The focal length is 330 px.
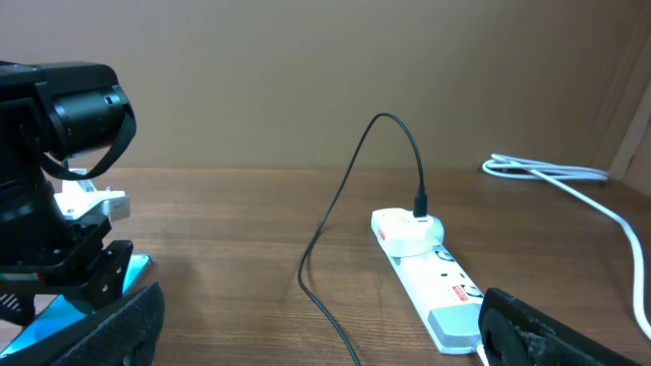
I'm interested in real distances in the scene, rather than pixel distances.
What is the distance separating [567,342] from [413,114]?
1.895 ft

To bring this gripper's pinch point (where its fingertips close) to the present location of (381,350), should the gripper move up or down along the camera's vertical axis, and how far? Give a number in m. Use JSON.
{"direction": "down", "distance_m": 0.113}

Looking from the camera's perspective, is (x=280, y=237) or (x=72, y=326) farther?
(x=280, y=237)

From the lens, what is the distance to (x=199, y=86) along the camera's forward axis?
0.586 metres

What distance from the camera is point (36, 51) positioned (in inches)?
22.07

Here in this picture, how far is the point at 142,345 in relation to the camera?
0.084 m

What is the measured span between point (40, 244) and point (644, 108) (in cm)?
86.6

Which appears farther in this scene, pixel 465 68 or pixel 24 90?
pixel 465 68

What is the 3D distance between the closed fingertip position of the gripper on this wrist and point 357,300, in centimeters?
26.3

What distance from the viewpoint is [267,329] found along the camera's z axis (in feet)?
1.006

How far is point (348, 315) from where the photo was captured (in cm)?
32.2

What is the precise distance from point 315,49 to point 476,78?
28.7cm

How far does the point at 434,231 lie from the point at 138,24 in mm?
560

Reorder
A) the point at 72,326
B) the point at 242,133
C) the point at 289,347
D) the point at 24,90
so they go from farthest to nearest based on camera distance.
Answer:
the point at 242,133 > the point at 289,347 > the point at 24,90 > the point at 72,326

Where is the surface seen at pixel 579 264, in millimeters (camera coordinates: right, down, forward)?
(310, 100, 393)

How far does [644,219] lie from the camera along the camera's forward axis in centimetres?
48.9

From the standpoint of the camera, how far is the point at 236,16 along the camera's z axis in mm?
537

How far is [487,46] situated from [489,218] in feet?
0.962

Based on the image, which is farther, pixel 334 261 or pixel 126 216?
pixel 334 261

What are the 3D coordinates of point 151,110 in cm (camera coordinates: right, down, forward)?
(-31.5, -13.2, 60.4)

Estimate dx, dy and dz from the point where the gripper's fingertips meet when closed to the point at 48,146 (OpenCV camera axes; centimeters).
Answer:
(-17.9, -5.8, 11.9)

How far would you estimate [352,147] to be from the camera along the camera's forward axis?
635 mm

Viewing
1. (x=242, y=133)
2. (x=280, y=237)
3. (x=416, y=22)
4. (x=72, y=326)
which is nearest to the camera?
(x=72, y=326)

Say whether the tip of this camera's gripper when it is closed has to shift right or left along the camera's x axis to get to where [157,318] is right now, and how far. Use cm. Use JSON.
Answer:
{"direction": "left", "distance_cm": 4.6}

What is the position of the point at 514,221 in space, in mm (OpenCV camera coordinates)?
(281, 57, 480)

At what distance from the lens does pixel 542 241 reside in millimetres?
436

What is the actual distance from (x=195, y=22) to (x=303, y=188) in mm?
327
